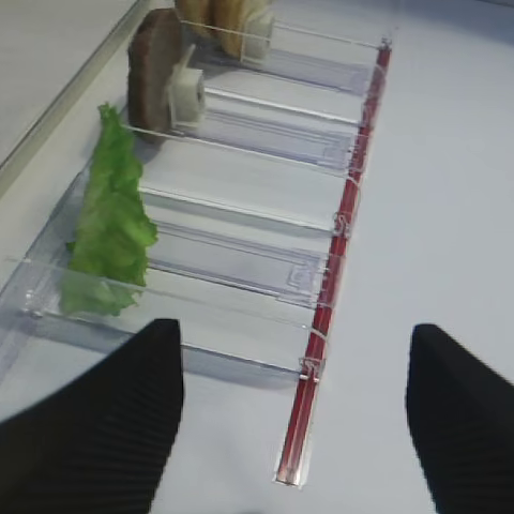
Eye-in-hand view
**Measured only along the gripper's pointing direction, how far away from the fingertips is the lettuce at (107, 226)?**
approximately 15.1 centimetres

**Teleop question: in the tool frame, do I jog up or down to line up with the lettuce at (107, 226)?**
down

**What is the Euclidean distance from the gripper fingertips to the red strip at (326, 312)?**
approximately 20.4 centimetres

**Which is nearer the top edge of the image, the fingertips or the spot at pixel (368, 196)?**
the spot at pixel (368, 196)

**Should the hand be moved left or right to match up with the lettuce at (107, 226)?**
left

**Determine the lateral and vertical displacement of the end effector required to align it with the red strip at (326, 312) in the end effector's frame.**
right: 1.6 centimetres and down: 9.3 centimetres

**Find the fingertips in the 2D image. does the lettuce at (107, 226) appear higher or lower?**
higher

